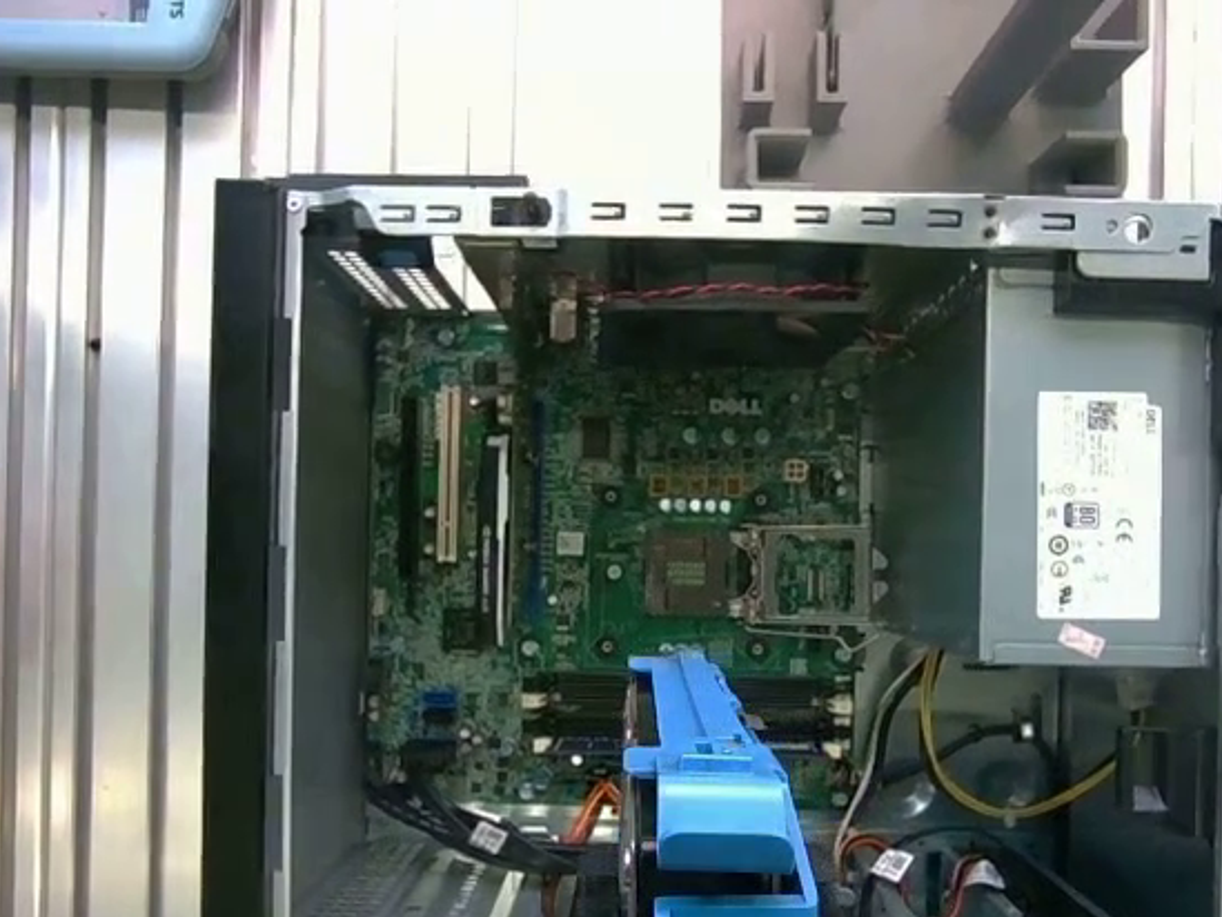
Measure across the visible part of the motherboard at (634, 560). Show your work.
Real span ~ 24.7 cm
Endpoints: (373, 555), (874, 565)
Span in pixels = sqrt((874 - 373)**2 + (565 - 555)**2) = 501 px
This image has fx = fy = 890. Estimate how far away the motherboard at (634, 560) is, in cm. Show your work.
Depth = focal length * real span / span in pixels = 890 * 24.7 / 501 = 43.9 cm
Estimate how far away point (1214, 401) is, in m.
0.30
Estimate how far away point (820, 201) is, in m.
0.29
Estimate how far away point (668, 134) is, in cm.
46.2
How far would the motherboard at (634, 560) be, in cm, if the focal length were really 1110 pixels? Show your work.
Depth = focal length * real span / span in pixels = 1110 * 24.7 / 501 = 54.7 cm
